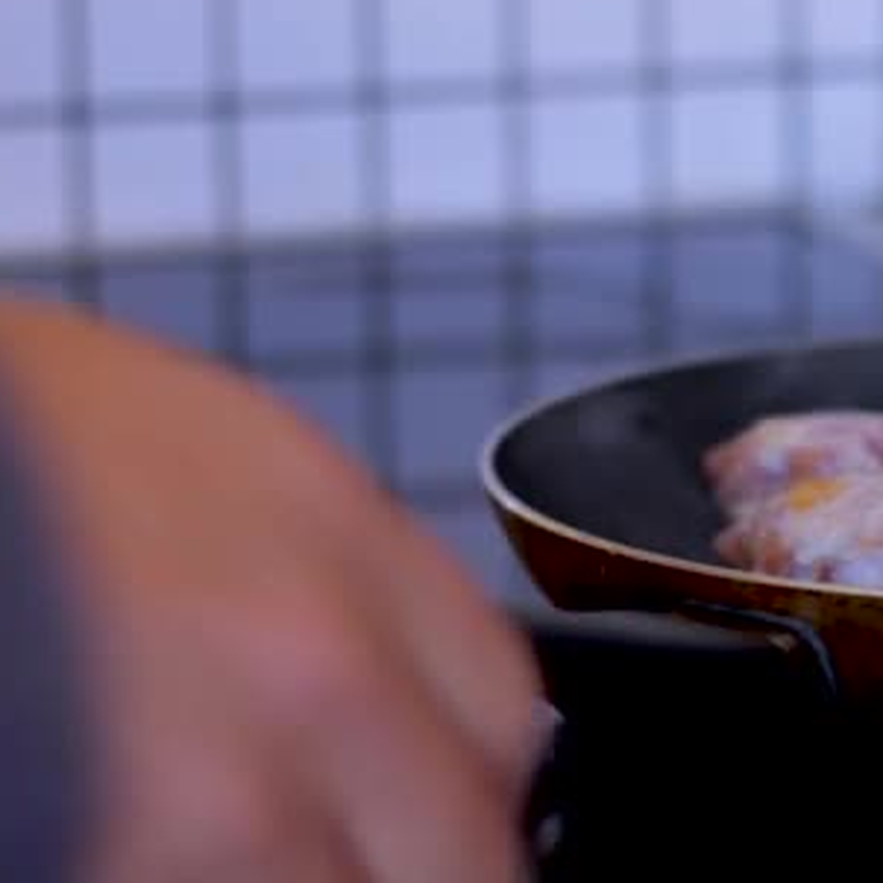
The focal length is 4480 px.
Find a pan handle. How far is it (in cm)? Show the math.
Location: (655, 693)
Endpoints: (552, 734), (816, 635)
Apparent span = √((816 − 552)² + (734 − 635)²) = 282 px
True span ≈ 5.6 cm
Depth = focal length × true span / apparent span = 4480 × 5.6 / 282 = 89.0 cm
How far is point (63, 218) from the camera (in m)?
1.492
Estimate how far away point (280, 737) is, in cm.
63.4
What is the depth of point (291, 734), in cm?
63.5
